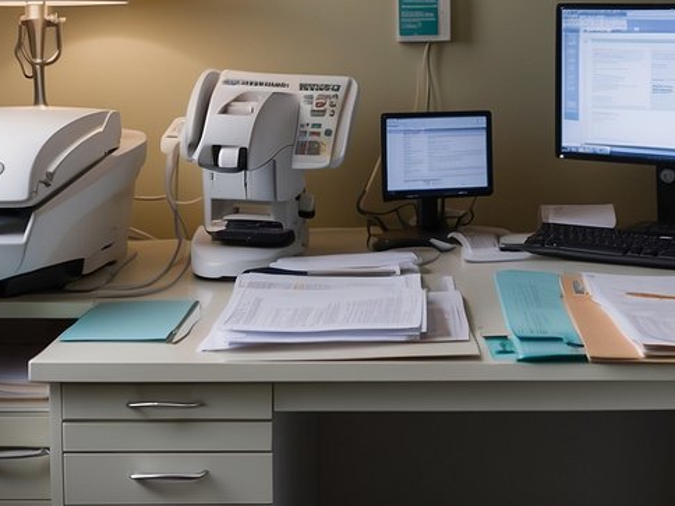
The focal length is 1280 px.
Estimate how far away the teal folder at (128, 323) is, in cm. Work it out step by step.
Endpoints: (59, 338), (197, 302)
Physical size ≈ 23.4 cm
Apparent size = sqrt((197 - 59)^2 + (338 - 302)^2) = 143 px
Distance = focal length * physical size / apparent size = 1280 * 23.4 / 143 = 209.5 cm
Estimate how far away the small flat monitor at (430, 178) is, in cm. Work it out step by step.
Endpoints: (429, 112), (429, 246)
Physical size ≈ 27.9 cm
Apparent size = 246 - 112 = 134 px
Distance = focal length * physical size / apparent size = 1280 * 27.9 / 134 = 266.5 cm
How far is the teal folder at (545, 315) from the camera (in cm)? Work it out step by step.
Endpoints: (538, 270), (538, 361)
Physical size ≈ 14.8 cm
Apparent size = 361 - 270 = 91 px
Distance = focal length * physical size / apparent size = 1280 * 14.8 / 91 = 208.2 cm
